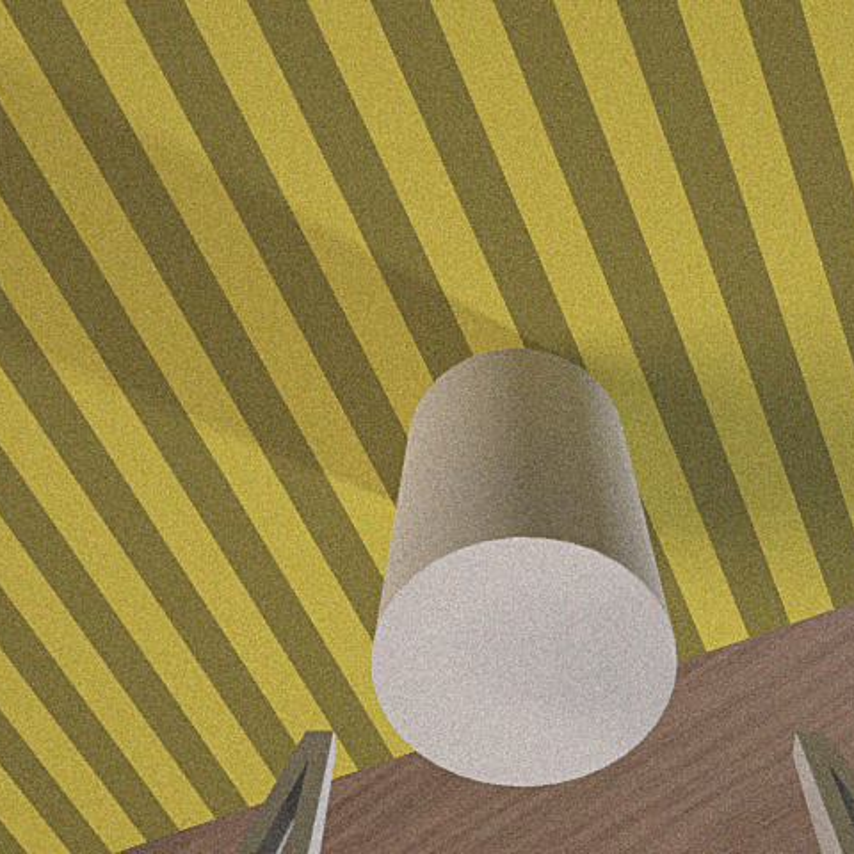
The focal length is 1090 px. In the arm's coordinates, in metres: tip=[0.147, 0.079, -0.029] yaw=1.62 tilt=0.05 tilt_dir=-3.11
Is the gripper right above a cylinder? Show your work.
Cylinder: pixel (520, 579)
Spot straight below the gripper: (555, 639)
Offset right in the picture ≈ -0.006 m
Offset up in the picture ≈ 0.011 m
Picture right, in the arm's axes = (cos(yaw), sin(yaw)) = (cos(1.62), sin(1.62)) = (-0.049, 0.999)
Picture up, in the arm's axes = (-sin(yaw), cos(yaw)) = (-0.999, -0.049)
Move = offset right × picture right + offset up × picture up = -0.006 × (-0.049, 0.999) + 0.011 × (-0.999, -0.049) = (-0.011, -0.007) m
Goal = tip + move = (0.147, 0.079) + (-0.011, -0.007) = (0.136, 0.072) m
Distance to move = √((-0.011)² + (-0.007)²) = 0.013 m
Lined up (within 0.02 m)? 0.013 < 0.02, so yes
